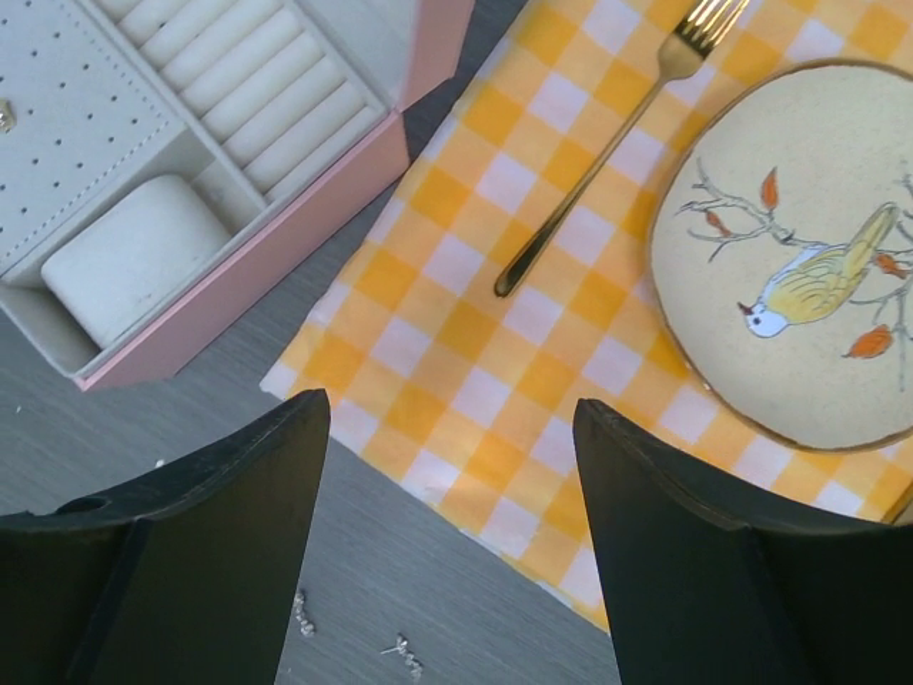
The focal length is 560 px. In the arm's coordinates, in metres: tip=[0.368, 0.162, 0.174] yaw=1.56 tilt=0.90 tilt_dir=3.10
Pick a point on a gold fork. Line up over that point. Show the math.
Gold fork: at (682, 56)
Going straight down, the gripper lands at: (441, 382)
Offset right in the picture ≈ 0.125 m
Offset up in the picture ≈ 0.173 m
Picture right, in the arm's axes = (cos(yaw), sin(yaw)) = (cos(1.56), sin(1.56)) = (0.011, 1.000)
Picture up, in the arm's axes = (-sin(yaw), cos(yaw)) = (-1.000, 0.011)
Move = offset right × picture right + offset up × picture up = 0.125 × (0.011, 1.000) + 0.173 × (-1.000, 0.011) = (-0.172, 0.127) m
Goal = tip + move = (0.368, 0.162) + (-0.172, 0.127) = (0.196, 0.289) m
Distance to move = √((-0.172)² + 0.127²) = 0.214 m
Lined up to begin with (within 0.02 m)? 0.214 ≥ 0.02, so no
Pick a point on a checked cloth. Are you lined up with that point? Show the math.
Checked cloth: at (485, 358)
Going straight down, the gripper lands at: (441, 382)
Offset right in the picture ≈ 0.024 m
Offset up in the picture ≈ 0.012 m
Picture right, in the arm's axes = (cos(yaw), sin(yaw)) = (cos(1.56), sin(1.56)) = (0.011, 1.000)
Picture up, in the arm's axes = (-sin(yaw), cos(yaw)) = (-1.000, 0.011)
Move = offset right × picture right + offset up × picture up = 0.024 × (0.011, 1.000) + 0.012 × (-1.000, 0.011) = (-0.012, 0.024) m
Goal = tip + move = (0.368, 0.162) + (-0.012, 0.024) = (0.356, 0.186) m
Distance to move = √((-0.012)² + 0.024²) = 0.027 m
Lined up (within 0.02 m)? 0.027 ≥ 0.02, so no
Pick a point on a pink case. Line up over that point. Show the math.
Pink case: at (258, 257)
Going straight down, the gripper lands at: (441, 382)
Offset right in the picture ≈ -0.080 m
Offset up in the picture ≈ 0.055 m
Picture right, in the arm's axes = (cos(yaw), sin(yaw)) = (cos(1.56), sin(1.56)) = (0.011, 1.000)
Picture up, in the arm's axes = (-sin(yaw), cos(yaw)) = (-1.000, 0.011)
Move = offset right × picture right + offset up × picture up = -0.080 × (0.011, 1.000) + 0.055 × (-1.000, 0.011) = (-0.056, -0.079) m
Goal = tip + move = (0.368, 0.162) + (-0.056, -0.079) = (0.312, 0.083) m
Distance to move = √((-0.056)² + (-0.079)²) = 0.097 m
Lined up to begin with (within 0.02 m)? 0.097 ≥ 0.02, so no
